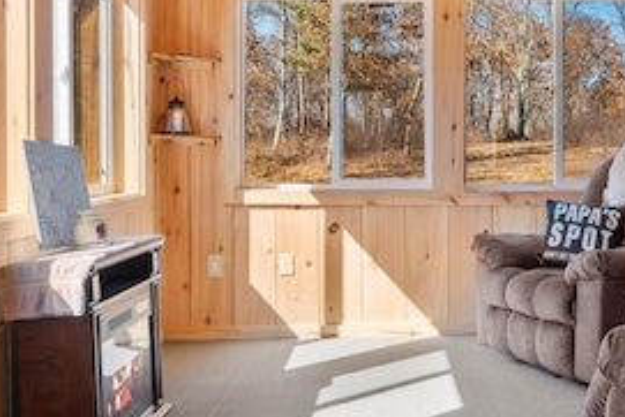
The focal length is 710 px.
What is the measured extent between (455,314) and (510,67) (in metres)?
1.49

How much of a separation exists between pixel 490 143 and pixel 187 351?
2.07 metres

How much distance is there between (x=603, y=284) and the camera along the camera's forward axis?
295cm

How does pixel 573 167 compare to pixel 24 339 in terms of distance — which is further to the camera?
pixel 573 167

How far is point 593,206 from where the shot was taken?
11.9 feet

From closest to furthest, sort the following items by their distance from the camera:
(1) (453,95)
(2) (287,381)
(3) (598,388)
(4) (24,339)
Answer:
(3) (598,388) < (4) (24,339) < (2) (287,381) < (1) (453,95)

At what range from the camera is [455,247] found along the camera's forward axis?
410cm

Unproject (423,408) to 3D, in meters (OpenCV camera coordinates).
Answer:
(0.47, 0.82, 2.98)

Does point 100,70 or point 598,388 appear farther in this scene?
point 100,70

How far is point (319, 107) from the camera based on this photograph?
4223 mm

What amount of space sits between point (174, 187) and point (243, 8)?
1.14m

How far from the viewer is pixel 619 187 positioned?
3.50 meters

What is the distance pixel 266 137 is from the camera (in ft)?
14.0

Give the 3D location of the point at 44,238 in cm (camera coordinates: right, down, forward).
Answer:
(-92, 9, 262)

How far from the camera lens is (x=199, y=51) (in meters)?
4.19

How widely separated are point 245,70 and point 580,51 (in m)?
2.01

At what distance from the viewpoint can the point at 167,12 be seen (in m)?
4.19

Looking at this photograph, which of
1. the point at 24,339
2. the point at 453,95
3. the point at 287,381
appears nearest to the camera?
the point at 24,339

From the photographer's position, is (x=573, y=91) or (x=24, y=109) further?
(x=573, y=91)

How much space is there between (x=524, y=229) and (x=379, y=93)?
117 cm

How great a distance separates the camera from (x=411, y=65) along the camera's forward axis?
4.13 m

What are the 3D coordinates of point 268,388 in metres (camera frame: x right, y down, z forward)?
(-0.18, 0.80, 3.33)

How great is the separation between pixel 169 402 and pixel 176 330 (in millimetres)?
1112
